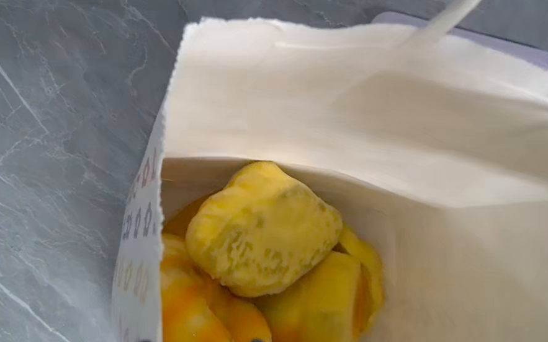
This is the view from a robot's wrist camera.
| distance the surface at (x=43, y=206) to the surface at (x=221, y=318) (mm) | 179 |
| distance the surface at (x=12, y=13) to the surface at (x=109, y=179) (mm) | 168 |
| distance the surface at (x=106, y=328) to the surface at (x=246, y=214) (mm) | 166 |
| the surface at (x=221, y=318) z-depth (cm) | 25.1 |
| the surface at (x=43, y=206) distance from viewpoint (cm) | 31.9 |
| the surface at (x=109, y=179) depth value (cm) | 34.3 |
